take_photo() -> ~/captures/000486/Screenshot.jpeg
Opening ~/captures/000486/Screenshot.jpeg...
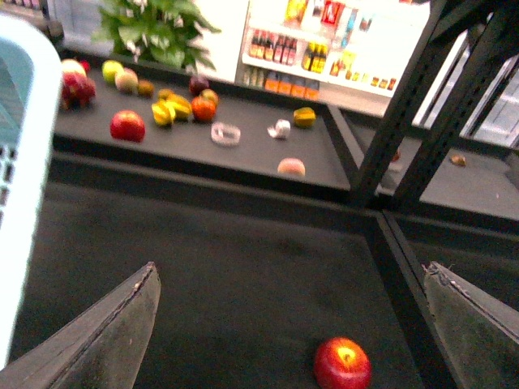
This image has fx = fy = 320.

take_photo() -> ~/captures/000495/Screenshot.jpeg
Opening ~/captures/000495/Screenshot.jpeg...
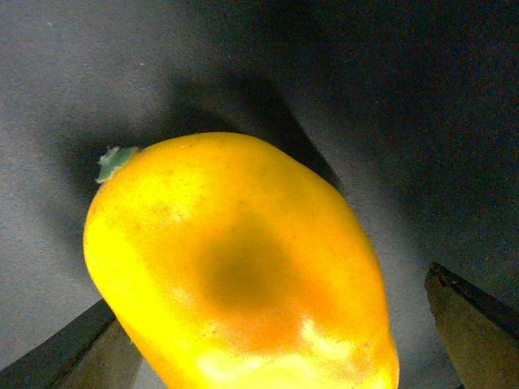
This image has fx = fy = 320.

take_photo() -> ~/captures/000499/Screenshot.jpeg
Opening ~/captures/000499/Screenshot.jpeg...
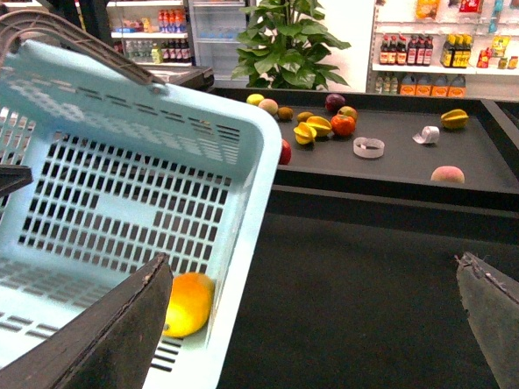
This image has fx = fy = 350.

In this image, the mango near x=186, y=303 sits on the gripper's left.
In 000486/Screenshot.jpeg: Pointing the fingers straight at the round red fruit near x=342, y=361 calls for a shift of 11 cm right and 37 cm down.
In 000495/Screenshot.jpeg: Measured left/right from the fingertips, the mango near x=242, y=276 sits 1 cm left.
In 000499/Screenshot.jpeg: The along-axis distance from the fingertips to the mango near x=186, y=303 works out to 20 cm.
